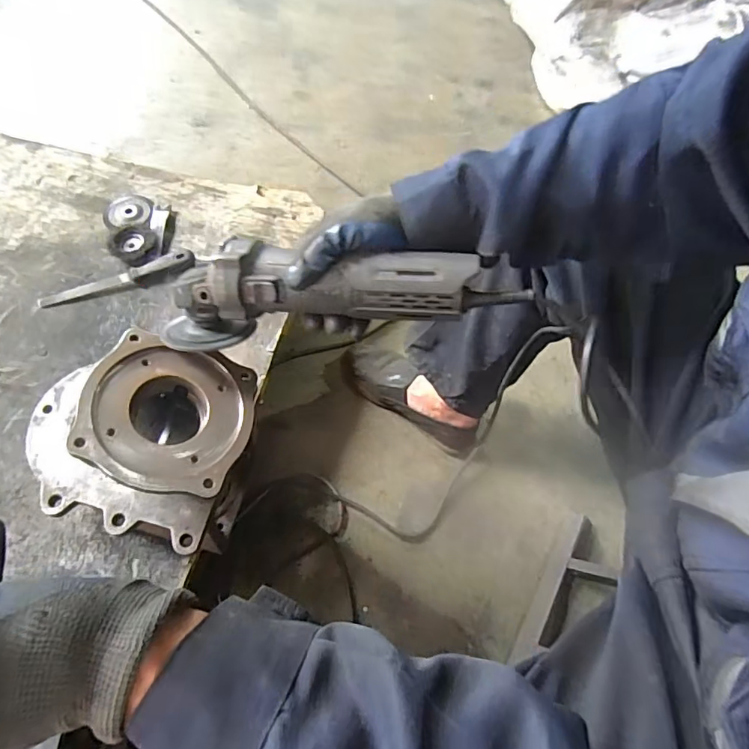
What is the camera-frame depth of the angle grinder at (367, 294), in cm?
45.7
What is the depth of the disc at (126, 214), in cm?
96.0
